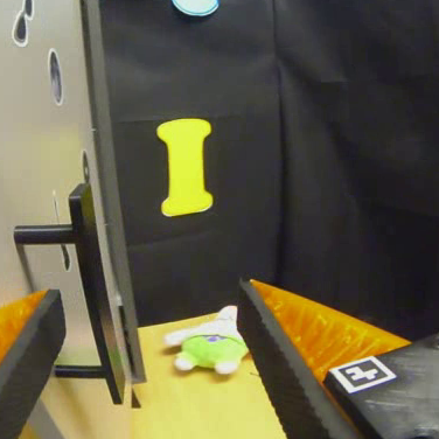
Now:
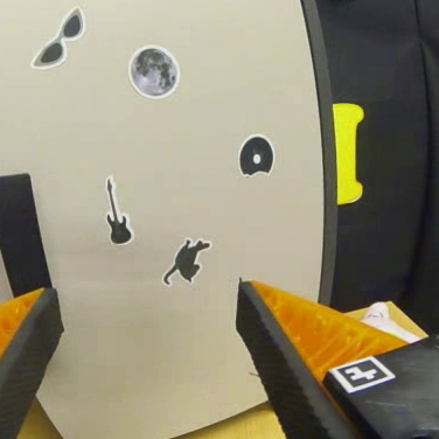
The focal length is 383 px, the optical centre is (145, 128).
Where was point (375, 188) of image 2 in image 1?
[225, 198]
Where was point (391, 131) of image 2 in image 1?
[242, 144]
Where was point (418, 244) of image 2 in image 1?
[277, 251]
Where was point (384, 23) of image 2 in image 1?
[238, 42]
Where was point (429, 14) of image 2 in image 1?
[286, 32]
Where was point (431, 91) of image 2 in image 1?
[283, 106]
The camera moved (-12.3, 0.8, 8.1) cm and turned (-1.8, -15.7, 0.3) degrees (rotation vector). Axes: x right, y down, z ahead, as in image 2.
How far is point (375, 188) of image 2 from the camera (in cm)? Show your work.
Same point in image 1: (225, 198)
Lens distortion: too large to triangulate
Depth ≈ 95.0 cm
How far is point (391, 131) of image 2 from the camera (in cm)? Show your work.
Same point in image 1: (242, 144)
Lens distortion: too large to triangulate
Depth ≈ 93.6 cm
